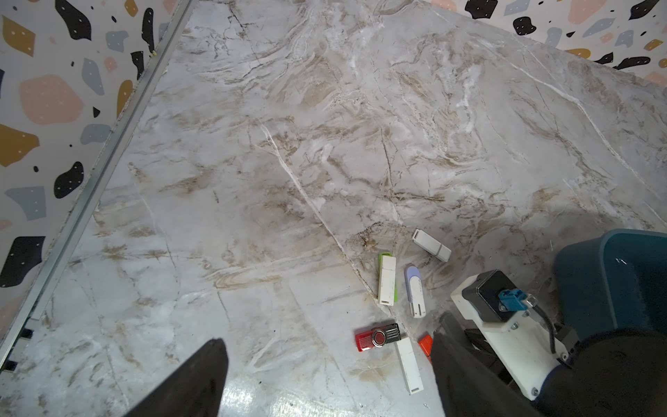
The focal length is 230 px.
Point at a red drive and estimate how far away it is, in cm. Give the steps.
Position in the image: (376, 337)
Opposite edges: (356, 342), (399, 332)
Size in the image = √((399 − 356)² + (342 − 332)²) = 44 px
Actual size ≈ 5.4 cm
Distance from the camera = focal length × actual size / size in the image = 230 × 5.4 / 44 = 28.2 cm
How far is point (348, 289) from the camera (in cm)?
29.3
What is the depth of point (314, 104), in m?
0.350
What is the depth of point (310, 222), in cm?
30.6
